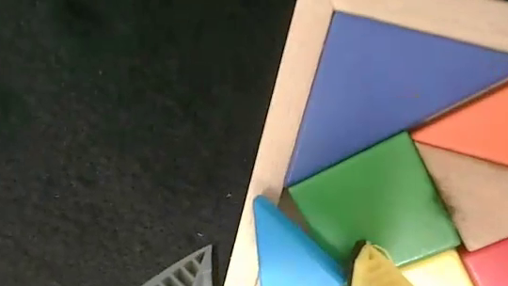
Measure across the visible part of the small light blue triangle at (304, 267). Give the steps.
True size ≈ 2.4 cm
Endpoints: (258, 272), (339, 264)
Size in pixels = √((339 − 258)² + (272 − 264)²) = 81 px
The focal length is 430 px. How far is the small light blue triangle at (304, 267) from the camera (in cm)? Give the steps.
Depth = focal length × true size ÷ size in pixels = 430 × 2.4 ÷ 81 = 12.7 cm
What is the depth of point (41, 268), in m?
0.165
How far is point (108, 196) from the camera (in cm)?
14.8
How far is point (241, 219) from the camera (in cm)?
14.0
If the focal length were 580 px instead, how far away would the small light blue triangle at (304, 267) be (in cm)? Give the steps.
Depth = focal length × true size ÷ size in pixels = 580 × 2.4 ÷ 81 = 17.2 cm
